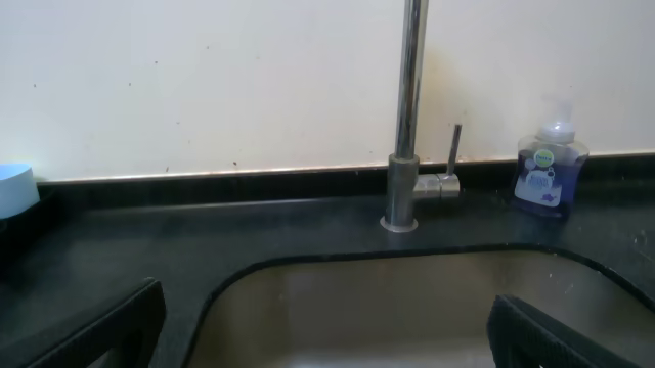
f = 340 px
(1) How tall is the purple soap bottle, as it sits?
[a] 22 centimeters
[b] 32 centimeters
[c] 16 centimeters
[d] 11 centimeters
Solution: [d] 11 centimeters
